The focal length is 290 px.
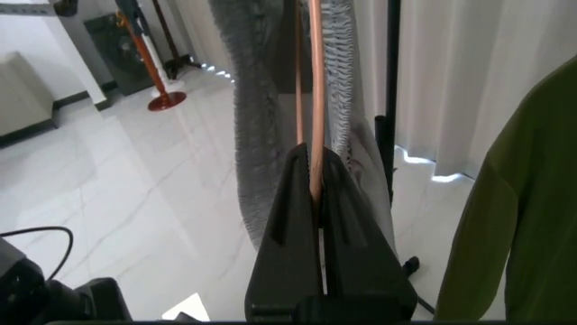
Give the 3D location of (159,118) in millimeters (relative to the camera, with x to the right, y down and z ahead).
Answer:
(-1184, -403, 2684)

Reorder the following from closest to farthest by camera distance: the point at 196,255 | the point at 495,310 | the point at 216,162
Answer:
the point at 495,310, the point at 196,255, the point at 216,162

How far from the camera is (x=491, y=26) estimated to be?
994mm

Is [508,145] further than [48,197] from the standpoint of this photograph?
No

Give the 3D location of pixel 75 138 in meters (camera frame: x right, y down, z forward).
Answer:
(-1.967, -0.220, 2.667)

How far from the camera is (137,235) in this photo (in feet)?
5.066

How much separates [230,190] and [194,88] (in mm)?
1843

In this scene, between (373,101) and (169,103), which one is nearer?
(373,101)

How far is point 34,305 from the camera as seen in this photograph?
1.224 ft

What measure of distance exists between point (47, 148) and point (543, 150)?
3.387 meters

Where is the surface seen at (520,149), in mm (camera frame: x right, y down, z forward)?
(287, -16, 353)

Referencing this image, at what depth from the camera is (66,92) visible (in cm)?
315.8

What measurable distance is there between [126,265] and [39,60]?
2.780m

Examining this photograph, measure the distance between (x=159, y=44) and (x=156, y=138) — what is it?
174.3 centimetres

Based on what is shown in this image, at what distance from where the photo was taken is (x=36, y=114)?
2.786m

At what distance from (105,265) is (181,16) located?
3062 mm

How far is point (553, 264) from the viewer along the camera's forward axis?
420 mm

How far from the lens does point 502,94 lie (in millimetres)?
1076

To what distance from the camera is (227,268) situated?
4.230 ft

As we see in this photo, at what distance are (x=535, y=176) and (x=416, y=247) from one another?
928mm

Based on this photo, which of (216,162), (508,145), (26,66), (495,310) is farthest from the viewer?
(26,66)

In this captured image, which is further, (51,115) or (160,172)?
(51,115)

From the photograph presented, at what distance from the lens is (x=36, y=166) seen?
2.378 metres
